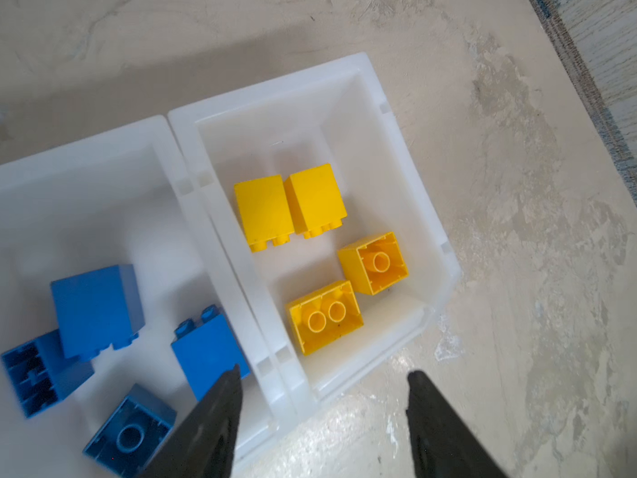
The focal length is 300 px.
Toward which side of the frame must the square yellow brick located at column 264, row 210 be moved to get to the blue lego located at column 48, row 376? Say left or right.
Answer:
left
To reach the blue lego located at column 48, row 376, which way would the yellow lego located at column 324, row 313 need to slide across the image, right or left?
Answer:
left
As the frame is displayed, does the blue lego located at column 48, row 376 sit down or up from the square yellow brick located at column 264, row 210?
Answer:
down
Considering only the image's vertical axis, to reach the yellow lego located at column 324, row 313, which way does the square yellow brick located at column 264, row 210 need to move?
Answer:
down
